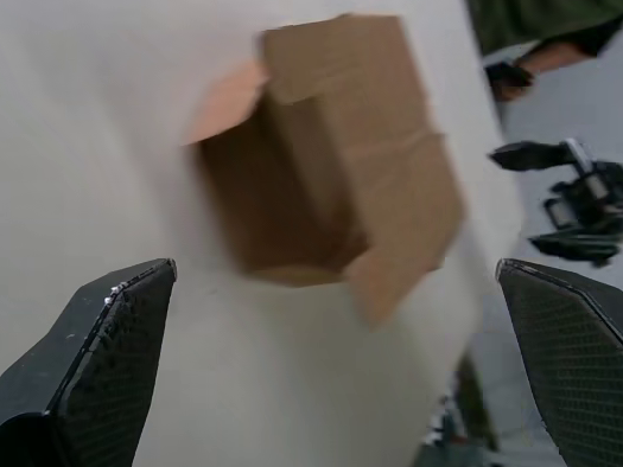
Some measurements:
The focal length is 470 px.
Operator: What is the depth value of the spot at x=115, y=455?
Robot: It's about 67 mm away.
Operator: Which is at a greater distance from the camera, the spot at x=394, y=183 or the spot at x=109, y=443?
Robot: The more distant is the spot at x=394, y=183.
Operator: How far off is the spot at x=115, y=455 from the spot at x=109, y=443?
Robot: I'd say 3 mm.
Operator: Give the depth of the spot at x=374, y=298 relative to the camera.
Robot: It's 161 mm away.
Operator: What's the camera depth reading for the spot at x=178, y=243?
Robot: About 160 mm.
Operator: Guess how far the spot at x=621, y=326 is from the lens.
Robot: The depth is 67 mm.
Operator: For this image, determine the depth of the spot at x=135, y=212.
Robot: It's roughly 150 mm from the lens.
